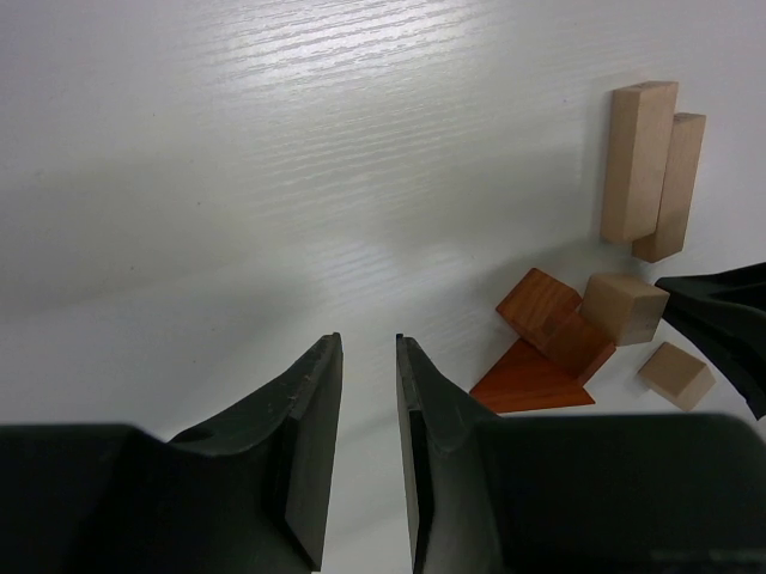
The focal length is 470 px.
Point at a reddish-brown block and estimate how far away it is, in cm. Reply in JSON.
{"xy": [541, 304], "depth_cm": 22.4}
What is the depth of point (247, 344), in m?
0.188
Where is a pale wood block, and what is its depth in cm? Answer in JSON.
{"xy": [642, 107], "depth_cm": 20.9}
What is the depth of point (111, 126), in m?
0.139
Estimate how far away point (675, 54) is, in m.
0.221
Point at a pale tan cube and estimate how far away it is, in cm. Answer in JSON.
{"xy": [624, 305], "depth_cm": 24.3}
